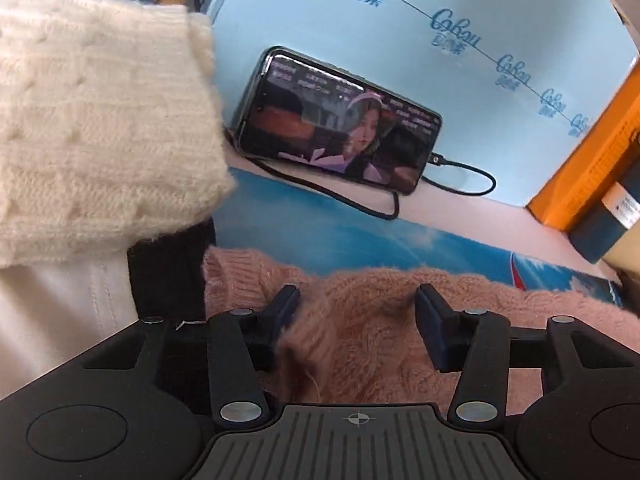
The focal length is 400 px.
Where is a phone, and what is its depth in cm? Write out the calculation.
Position in the image: (342, 127)
Edges: (320, 169), (355, 77)
Apparent size = √((355 - 320)² + (169 - 77)²) = 98 px
Physical size ≈ 7.1 cm
Distance = focal length · physical size / apparent size = 400 · 7.1 / 98 = 29.0 cm
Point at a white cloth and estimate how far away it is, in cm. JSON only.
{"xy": [35, 338], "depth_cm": 7.8}
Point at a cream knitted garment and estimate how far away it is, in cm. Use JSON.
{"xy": [62, 116], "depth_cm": 8.5}
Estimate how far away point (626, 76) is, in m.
0.43
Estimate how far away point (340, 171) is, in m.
0.30
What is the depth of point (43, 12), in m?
0.10
